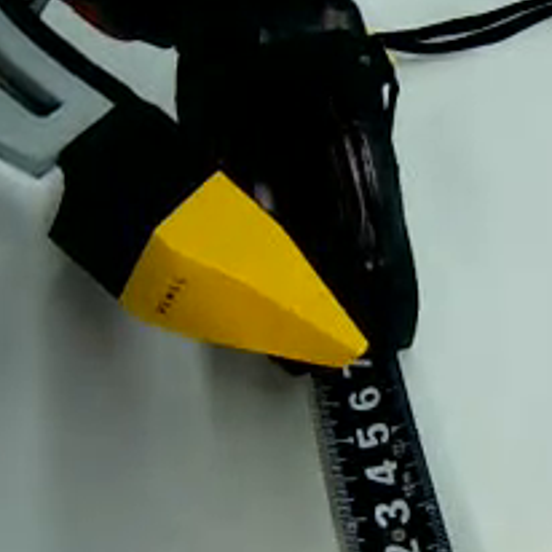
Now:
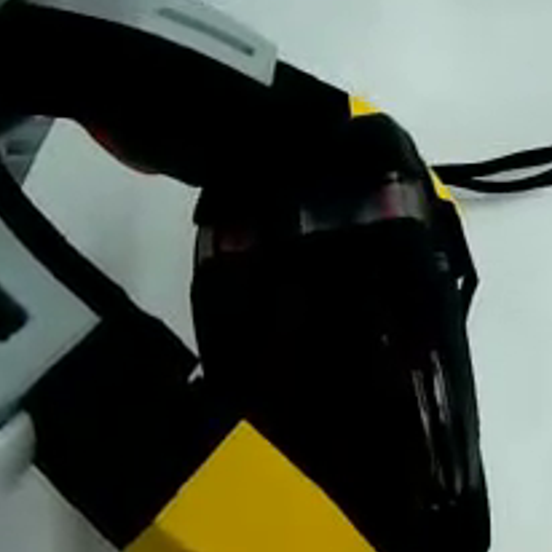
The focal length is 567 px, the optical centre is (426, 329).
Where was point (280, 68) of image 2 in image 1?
out of view
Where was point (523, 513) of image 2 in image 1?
[454, 297]
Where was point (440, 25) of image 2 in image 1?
out of view
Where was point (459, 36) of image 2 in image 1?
out of view
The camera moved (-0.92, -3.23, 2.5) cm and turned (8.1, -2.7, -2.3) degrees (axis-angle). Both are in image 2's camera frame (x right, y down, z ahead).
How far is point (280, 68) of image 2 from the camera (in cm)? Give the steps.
Same point in image 1: out of view, so can't triangulate
Depth by eye: about 13.4 cm
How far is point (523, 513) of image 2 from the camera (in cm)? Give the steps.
Same point in image 1: (454, 297)
Lens distortion: too large to triangulate
Depth by eye: about 13.7 cm
